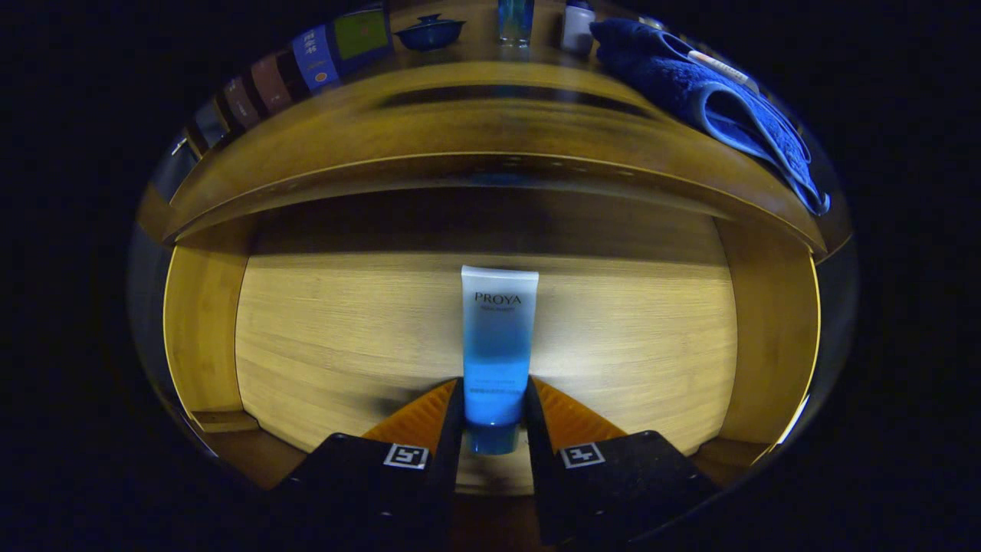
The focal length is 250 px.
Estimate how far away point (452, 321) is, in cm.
15.6
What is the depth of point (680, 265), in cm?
16.5
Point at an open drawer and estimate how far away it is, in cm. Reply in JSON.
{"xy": [345, 330], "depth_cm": 15.6}
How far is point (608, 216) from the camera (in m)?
0.172
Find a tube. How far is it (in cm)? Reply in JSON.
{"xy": [497, 345], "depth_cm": 12.7}
